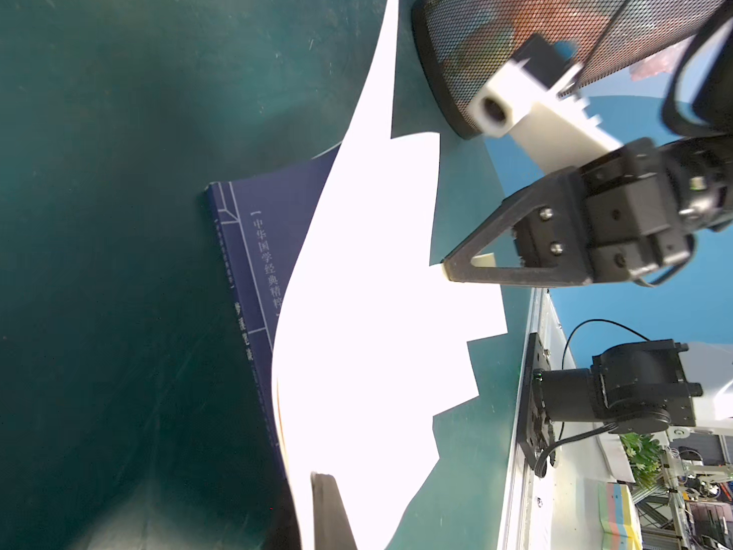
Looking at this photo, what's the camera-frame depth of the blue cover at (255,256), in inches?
6 inches
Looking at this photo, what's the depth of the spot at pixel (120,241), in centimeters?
11 centimeters
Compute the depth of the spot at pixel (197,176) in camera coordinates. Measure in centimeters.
14 centimeters
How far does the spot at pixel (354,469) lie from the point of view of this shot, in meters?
0.17 meters
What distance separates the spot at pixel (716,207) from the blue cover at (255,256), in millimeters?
241 millimeters
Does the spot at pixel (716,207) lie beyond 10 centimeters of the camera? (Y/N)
Y
